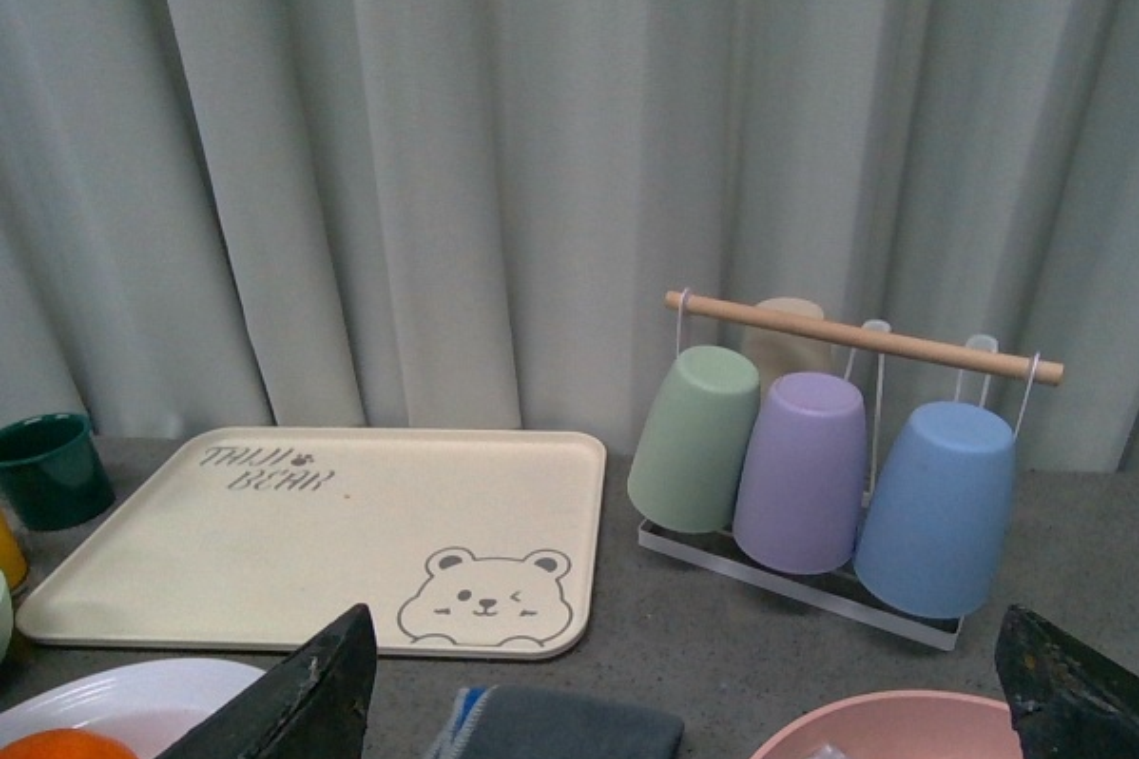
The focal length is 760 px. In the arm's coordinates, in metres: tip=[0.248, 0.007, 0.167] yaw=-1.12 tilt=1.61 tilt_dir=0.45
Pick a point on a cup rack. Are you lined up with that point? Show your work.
Cup rack: at (833, 592)
Going straight down, the gripper lands: below the image
Offset right in the image ≈ 0.133 m
Offset up in the image ≈ 0.326 m
Image right, in the arm's axes = (cos(yaw), sin(yaw)) = (cos(-1.12), sin(-1.12)) = (0.436, -0.900)
Image up, in the arm's axes = (-sin(yaw), cos(yaw)) = (0.900, 0.436)
Move = offset right * image right + offset up * image up = 0.133 * (0.436, -0.900) + 0.326 * (0.900, 0.436) = (0.351, 0.022) m
New position = tip + move = (0.248, 0.007) + (0.351, 0.022) = (0.599, 0.029) m
Length of the move = sqrt(0.351^2 + 0.022^2) = 0.352 m
Lined up (within 0.02 m)? 0.352 >= 0.02, so no
